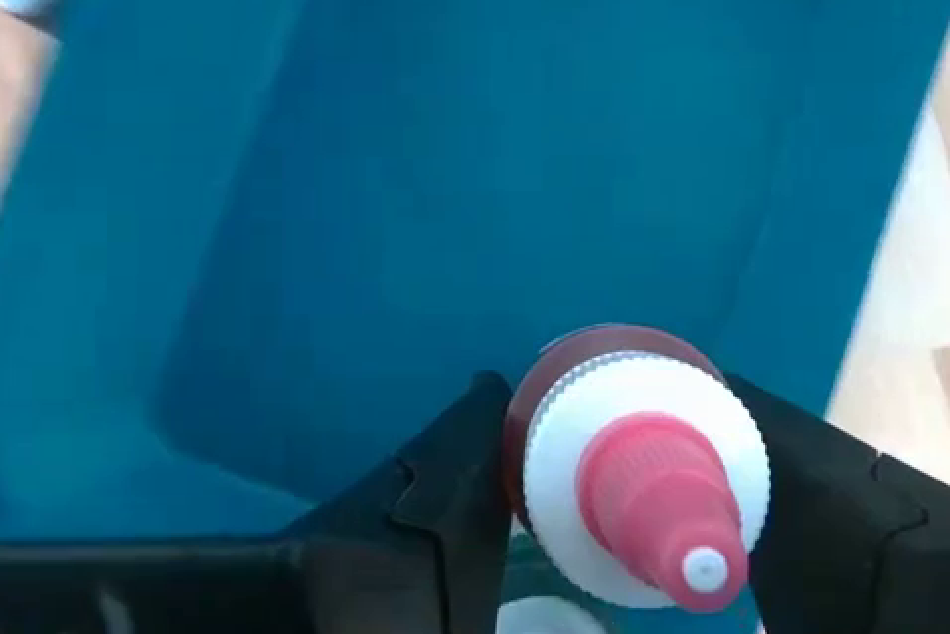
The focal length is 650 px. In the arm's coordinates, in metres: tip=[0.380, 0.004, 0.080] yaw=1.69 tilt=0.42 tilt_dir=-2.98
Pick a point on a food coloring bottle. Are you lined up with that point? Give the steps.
Food coloring bottle: at (633, 472)
Going straight down, the gripper lands at: (613, 396)
Gap right in the image ≈ -0.002 m
Gap up in the image ≈ -0.004 m
Image right, in the arm's axes = (cos(yaw), sin(yaw)) = (cos(1.69), sin(1.69)) = (-0.119, 0.993)
Image up, in the arm's axes = (-sin(yaw), cos(yaw)) = (-0.993, -0.119)
Move = gap right × image right + gap up × image up = -0.002 × (-0.119, 0.993) + (-0.004) × (-0.993, -0.119) = (0.004, -0.002) m
Goal = tip + move = (0.380, 0.004) + (0.004, -0.002) = (0.384, 0.002) m
Length of the move = √(0.004² + (-0.002)²) = 0.004 m
Lined up (within 0.02 m)? 0.004 < 0.02, so yes
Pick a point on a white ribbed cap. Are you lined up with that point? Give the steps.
White ribbed cap: at (569, 462)
Going straight down, the gripper lands at: (613, 396)
Gap right in the image ≈ -0.009 m
Gap up in the image ≈ -0.004 m
Image right, in the arm's axes = (cos(yaw), sin(yaw)) = (cos(1.69), sin(1.69)) = (-0.119, 0.993)
Image up, in the arm's axes = (-sin(yaw), cos(yaw)) = (-0.993, -0.119)
Move = gap right × image right + gap up × image up = -0.009 × (-0.119, 0.993) + (-0.004) × (-0.993, -0.119) = (0.005, -0.008) m
Goal = tip + move = (0.380, 0.004) + (0.005, -0.008) = (0.385, -0.004) m
Length of the move = √(0.005² + (-0.008)²) = 0.009 m
Lined up (within 0.02 m)? 0.009 < 0.02, so yes
